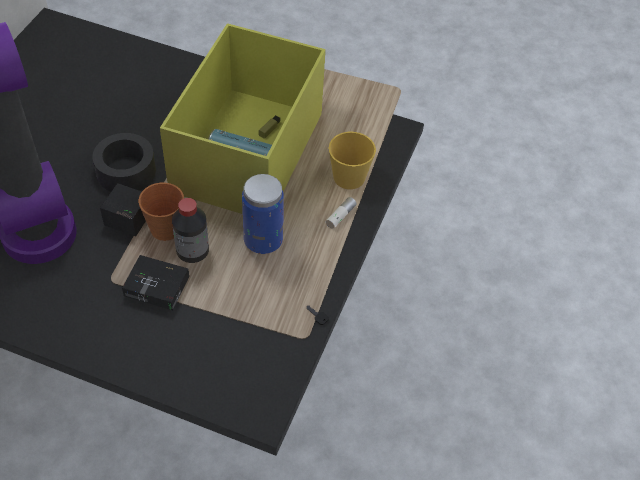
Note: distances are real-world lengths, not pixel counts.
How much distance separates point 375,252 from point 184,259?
3.178ft

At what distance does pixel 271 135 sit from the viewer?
5.793 feet

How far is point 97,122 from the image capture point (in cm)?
177.4

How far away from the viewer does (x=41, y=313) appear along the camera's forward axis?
1500 mm

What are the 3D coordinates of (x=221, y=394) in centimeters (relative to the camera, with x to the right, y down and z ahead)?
(-15.7, 24.7, 142.4)

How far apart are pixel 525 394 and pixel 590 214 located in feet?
2.110

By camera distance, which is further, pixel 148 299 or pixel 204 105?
pixel 204 105

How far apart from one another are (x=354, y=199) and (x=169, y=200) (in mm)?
344

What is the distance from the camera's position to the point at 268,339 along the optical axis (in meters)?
1.489

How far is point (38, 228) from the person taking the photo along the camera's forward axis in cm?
152.6

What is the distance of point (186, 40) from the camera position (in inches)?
116.20

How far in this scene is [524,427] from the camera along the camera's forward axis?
215.5 cm

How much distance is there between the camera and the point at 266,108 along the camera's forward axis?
71.29 inches

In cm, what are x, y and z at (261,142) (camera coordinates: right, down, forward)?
(-11.1, -18.4, 168.5)

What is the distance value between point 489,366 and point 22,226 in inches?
49.11

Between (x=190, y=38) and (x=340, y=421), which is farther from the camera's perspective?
(x=190, y=38)

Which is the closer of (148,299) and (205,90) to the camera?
(148,299)
